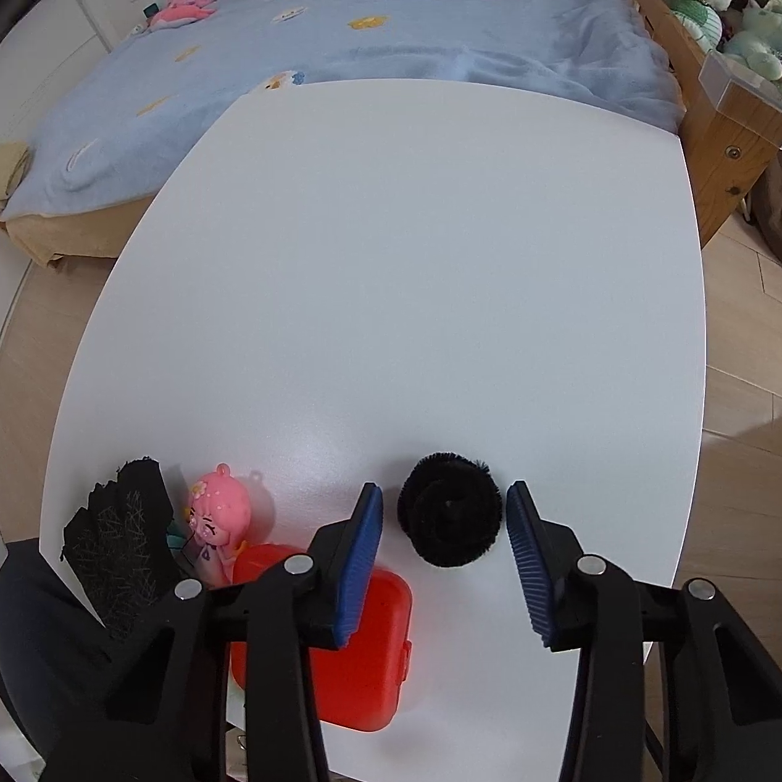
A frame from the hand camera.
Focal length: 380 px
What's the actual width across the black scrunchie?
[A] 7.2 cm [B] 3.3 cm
B
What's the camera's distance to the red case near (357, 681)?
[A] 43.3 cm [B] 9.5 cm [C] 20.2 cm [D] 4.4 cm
B
